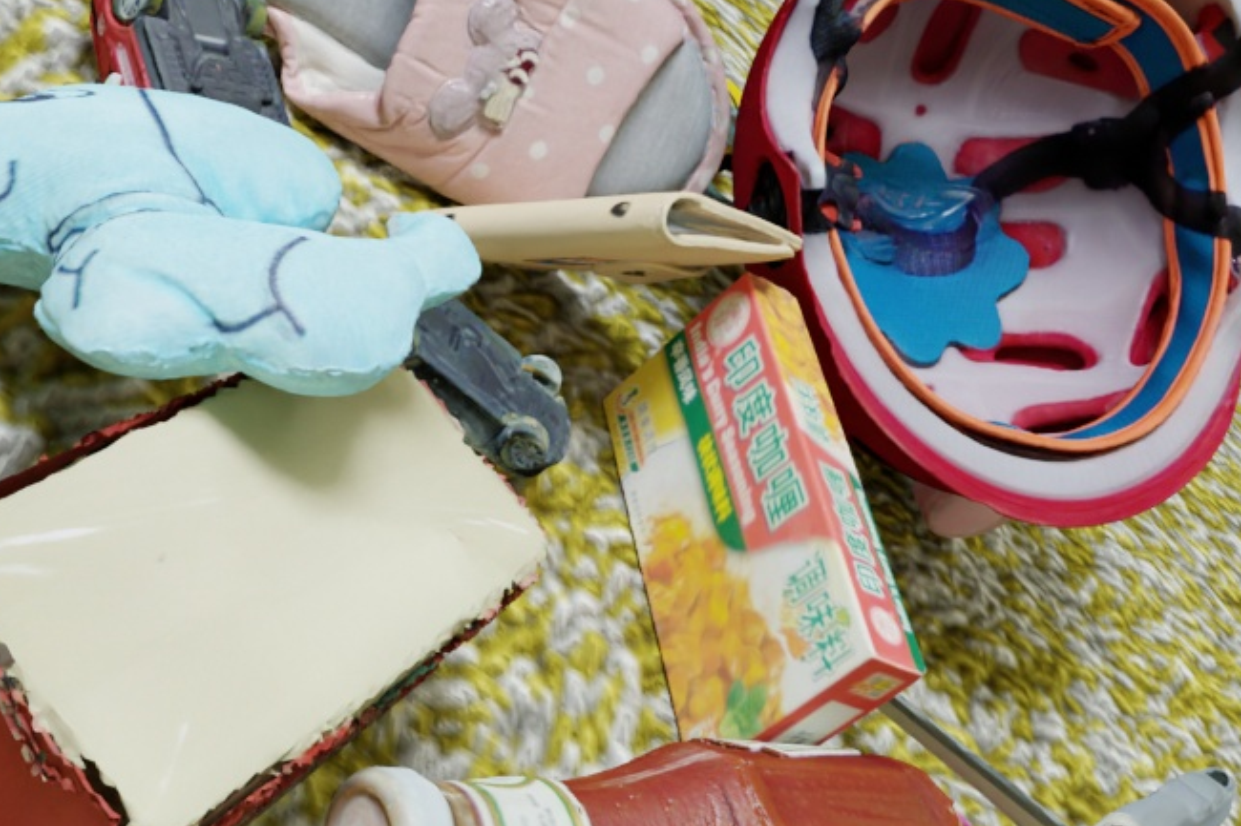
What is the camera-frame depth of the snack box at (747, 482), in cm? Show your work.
Edges: (679, 332), (816, 745)
Physical size across the line of sight ≈ 14.1 cm
Size in pixels = √((816 − 679)² + (745 − 332)²) = 435 px
Focal length ≈ 1750 px
Depth = focal length × physical size ÷ size in pixels = 1750 × 14.1 ÷ 435 = 56.7 cm
